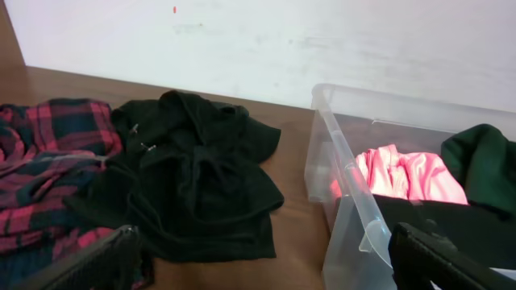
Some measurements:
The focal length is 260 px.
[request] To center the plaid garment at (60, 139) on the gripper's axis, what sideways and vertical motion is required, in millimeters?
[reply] In the gripper's frame, pointing the fingers straight at the plaid garment at (60, 139) calls for a shift of 248mm to the left and 63mm down.
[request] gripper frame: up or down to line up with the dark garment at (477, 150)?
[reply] In gripper coordinates, the vertical direction toward the dark garment at (477, 150) is down.
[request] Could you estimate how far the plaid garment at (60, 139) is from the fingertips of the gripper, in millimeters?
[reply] It's 338mm.
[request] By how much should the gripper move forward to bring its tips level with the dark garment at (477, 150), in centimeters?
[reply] Still 24.0cm.
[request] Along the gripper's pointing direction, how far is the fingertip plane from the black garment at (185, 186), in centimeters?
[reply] Something like 16.0cm.
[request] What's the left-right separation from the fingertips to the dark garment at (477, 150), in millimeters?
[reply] Estimate: 294mm to the right.
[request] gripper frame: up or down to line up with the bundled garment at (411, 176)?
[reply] It's down.
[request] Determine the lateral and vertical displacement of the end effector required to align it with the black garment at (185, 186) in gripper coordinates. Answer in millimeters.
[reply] It's 77mm to the left and 89mm down in the gripper's frame.
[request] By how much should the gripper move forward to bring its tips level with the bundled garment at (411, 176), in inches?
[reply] 8.3in forward.
